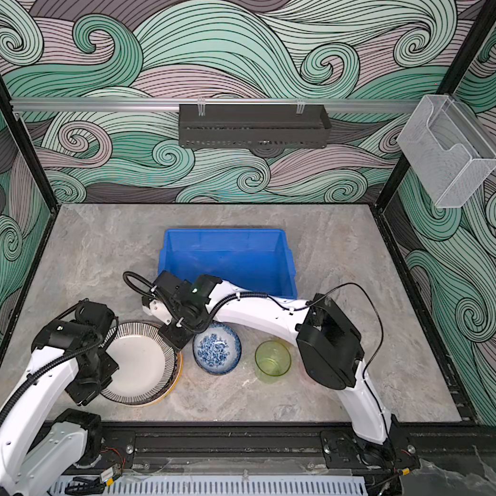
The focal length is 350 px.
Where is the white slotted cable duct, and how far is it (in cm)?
(337, 487), 71.2 cm
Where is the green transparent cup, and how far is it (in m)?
(273, 359), 0.872 m
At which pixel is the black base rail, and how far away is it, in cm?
(439, 446), 76.1 cm
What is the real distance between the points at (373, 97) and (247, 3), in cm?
44.3
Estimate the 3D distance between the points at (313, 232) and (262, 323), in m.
0.664
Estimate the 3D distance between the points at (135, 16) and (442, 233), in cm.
99.3
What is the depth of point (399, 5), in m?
0.791
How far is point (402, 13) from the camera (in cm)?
81.0
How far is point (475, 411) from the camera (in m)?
0.845
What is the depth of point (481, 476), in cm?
71.2
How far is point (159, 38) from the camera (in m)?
0.858
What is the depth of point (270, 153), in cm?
112.2
